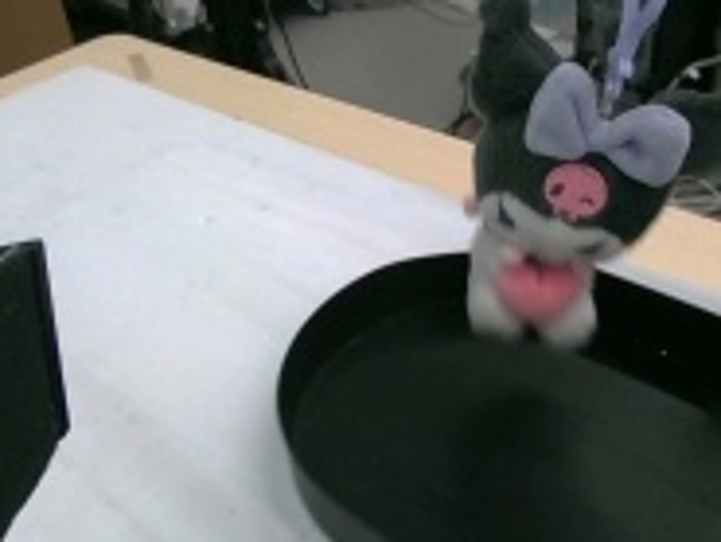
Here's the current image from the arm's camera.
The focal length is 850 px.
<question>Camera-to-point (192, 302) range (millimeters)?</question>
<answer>420 mm.</answer>
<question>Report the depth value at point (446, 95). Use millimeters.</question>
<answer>2043 mm.</answer>
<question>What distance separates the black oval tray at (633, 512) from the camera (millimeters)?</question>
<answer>297 mm.</answer>
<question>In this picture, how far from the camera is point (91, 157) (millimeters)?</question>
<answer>558 mm.</answer>
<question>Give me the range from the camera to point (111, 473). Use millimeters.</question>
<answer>338 mm.</answer>
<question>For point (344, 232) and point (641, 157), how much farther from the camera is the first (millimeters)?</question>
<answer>213 mm.</answer>
